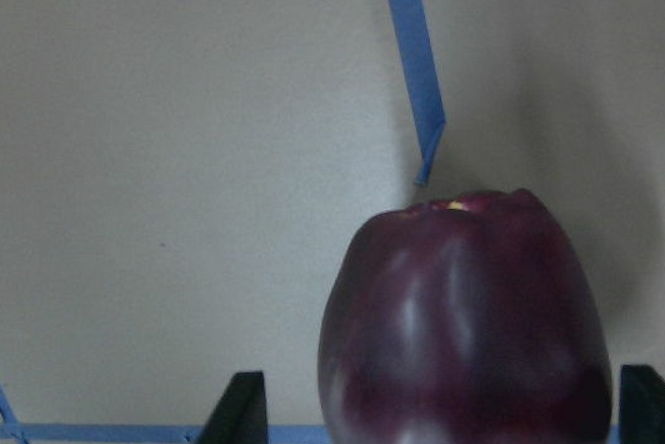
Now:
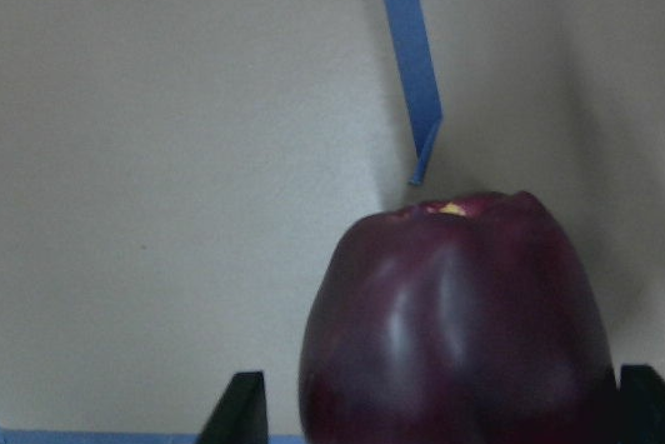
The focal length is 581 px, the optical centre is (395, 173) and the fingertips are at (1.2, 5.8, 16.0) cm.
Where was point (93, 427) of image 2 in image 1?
[110, 420]
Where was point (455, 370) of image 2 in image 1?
[465, 353]
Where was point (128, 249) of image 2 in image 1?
[147, 247]
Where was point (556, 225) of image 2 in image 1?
[553, 220]
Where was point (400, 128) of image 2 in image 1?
[406, 132]
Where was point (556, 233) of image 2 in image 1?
[554, 227]
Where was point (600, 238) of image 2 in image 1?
[594, 232]
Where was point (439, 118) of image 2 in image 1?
[442, 123]
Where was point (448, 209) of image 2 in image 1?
[452, 206]
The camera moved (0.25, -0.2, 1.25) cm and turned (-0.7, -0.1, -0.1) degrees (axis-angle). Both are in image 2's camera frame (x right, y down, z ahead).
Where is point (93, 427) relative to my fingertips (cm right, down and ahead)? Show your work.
Match in image 1: (110, 420)
Lens distortion: small
Corrected for the turn = (110, 420) rotated by (0.7, 0.1, 0.1) degrees = (112, 411)
Shift in x = 112 - 93 = 19 px
Pixels from centre = 112 - 395 = -283 px
Depth = (focal length · move right - pixels from centre · move ahead) / shift = (581 · 0.25 - (-283) · 1.25) / 19 = (145.25 - (-353.75)) / 19 = 499 / 19 = 26.3 cm
Right of the camera = (x - centre x) · depth / focal length = (93 - 395) · 26.3 / 581 = -13.7 cm
Down from the camera = (y - centre y) · depth / focal length = (427 - 173) · 26.3 / 581 = 11.5 cm
From the fingertips = (right, down, depth) - fingertips = (-13.7, 11.5, 26.3) - (1.2, 5.8, 16.0) = (-14.9, 5.7, 10.3) cm
Between the fingers? no
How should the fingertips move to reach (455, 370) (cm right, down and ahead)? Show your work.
Match in image 1: (465, 353)
Lens distortion: small
Corrected for the turn = (465, 353) rotated by (0.7, 0.1, 0.1) degrees = (465, 345)
Shift in y = 345 - 370 = -25 px
Pixels from centre = 345 - 173 = 172 px
Depth = (focal length · move down - pixels from centre · move ahead) / shift = (581 · (-0.2) - 172 · 1.25) / (-25) = (-116.2 - 215) / (-25) = -331.2 / (-25) = 13.2 cm
Right of the camera = (x - centre x) · depth / focal length = (455 - 395) · 13.2 / 581 = 1.4 cm
Down from the camera = (y - centre y) · depth / focal length = (370 - 173) · 13.2 / 581 = 4.5 cm
From the fingertips = (right, down, depth) - fingertips = (1.4, 4.5, 13.2) - (1.2, 5.8, 16.0) = (0.2, -1.3, -2.8) cm
Between the fingers? maybe
